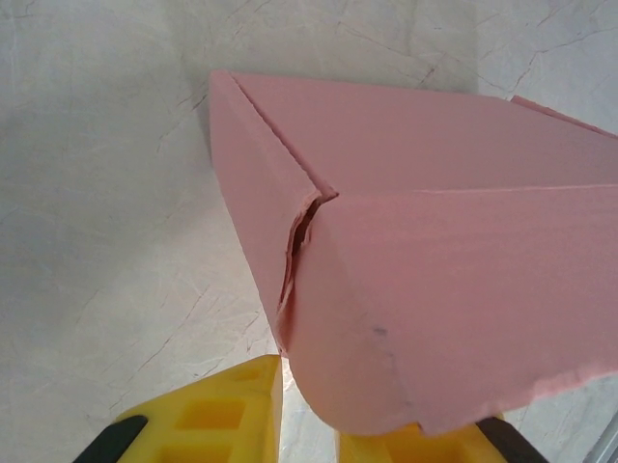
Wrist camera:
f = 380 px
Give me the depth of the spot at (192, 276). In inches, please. 6.4 in
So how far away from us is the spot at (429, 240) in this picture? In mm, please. 66 mm
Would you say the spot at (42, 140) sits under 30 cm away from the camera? yep
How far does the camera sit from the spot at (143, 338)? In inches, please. 6.2 in
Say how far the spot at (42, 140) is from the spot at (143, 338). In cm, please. 8.6 cm
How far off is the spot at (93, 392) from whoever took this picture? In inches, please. 5.9 in
